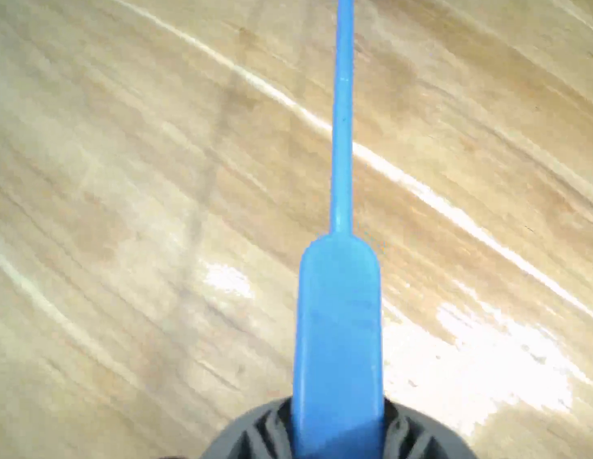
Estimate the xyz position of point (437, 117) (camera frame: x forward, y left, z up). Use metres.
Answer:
(0.278, -0.098, 0.082)

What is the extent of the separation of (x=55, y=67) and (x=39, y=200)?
4.43 inches

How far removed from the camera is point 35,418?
20.1 centimetres

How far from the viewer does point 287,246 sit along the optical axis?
9.43 inches

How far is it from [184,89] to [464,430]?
0.929 ft

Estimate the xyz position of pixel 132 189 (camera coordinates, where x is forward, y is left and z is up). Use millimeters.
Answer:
(255, 103, 26)

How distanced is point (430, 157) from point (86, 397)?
0.257 m

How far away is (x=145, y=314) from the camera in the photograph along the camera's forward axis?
0.735ft

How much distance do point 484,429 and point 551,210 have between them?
155mm

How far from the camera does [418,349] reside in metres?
0.215

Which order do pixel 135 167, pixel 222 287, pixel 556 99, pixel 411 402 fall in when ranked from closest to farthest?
pixel 411 402 < pixel 222 287 < pixel 135 167 < pixel 556 99

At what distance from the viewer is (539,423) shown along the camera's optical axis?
0.196 metres

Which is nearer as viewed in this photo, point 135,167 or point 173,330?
point 173,330

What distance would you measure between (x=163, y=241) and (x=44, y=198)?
0.087m

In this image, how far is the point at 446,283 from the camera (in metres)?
0.230

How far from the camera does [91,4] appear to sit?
1.059 feet

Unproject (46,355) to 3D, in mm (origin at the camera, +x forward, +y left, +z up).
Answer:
(215, 144, -68)

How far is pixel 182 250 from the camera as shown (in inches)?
9.40

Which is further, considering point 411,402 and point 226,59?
point 226,59

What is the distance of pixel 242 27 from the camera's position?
308mm

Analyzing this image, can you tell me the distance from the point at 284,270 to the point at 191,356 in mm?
72

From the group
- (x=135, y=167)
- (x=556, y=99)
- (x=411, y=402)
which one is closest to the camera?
(x=411, y=402)

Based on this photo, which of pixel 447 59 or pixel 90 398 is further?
pixel 447 59
